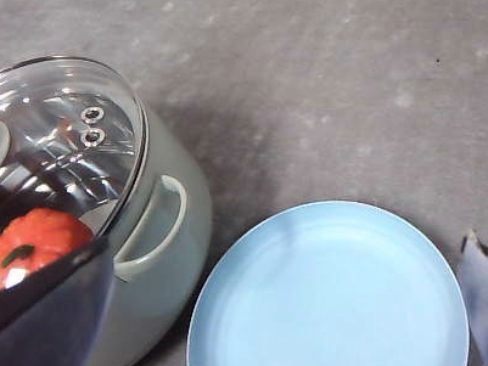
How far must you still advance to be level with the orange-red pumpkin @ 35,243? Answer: 0.230 metres
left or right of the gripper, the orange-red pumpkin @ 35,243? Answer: left
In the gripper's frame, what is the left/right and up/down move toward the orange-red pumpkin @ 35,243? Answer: 0.181 metres left / 0.138 metres down
